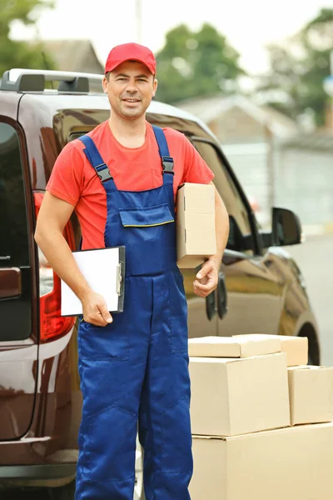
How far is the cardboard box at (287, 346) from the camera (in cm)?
928.8
